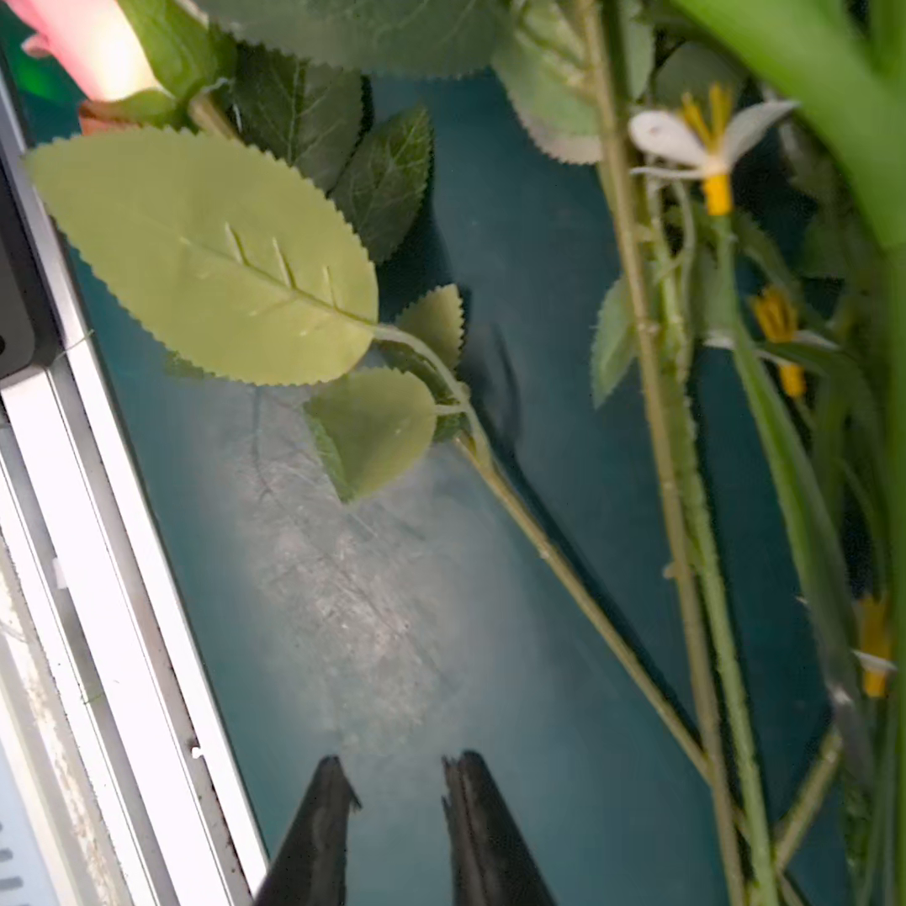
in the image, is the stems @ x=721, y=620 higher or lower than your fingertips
higher
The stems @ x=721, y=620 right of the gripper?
yes
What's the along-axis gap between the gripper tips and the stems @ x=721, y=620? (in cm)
6.2 centimetres
